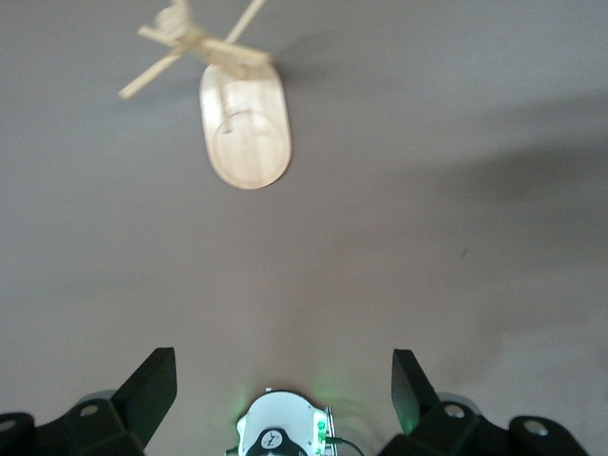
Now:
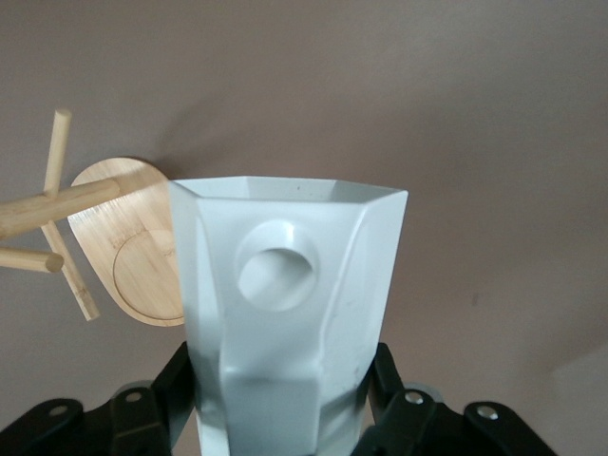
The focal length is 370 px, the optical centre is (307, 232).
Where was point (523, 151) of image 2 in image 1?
[540, 151]
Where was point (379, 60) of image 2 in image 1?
[458, 45]
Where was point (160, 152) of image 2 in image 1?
[280, 59]
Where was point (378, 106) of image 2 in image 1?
[445, 79]
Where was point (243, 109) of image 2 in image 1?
[349, 48]
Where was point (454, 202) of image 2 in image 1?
[475, 171]
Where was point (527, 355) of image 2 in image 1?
[489, 313]
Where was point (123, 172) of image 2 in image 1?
[251, 63]
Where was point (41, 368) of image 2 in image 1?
[138, 188]
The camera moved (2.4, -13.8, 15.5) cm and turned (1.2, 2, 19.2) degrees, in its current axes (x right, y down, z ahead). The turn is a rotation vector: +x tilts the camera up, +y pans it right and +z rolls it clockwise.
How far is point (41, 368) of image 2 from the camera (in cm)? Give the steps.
In image 1: (138, 188)
Lens distortion: small
Corrected for the turn = (138, 188) rotated by (-1.2, -2, -19.2) degrees = (119, 256)
Disparity in y = 256 - 368 = -112 px
Pixels from centre = 256 - 232 = 24 px
Depth = (focal length * move down - pixels from centre * move ahead) / disparity = (370 * (-13.8) - 24 * 15.5) / (-112) = (-5106 - 372) / (-112) = -5478 / (-112) = 48.9 cm
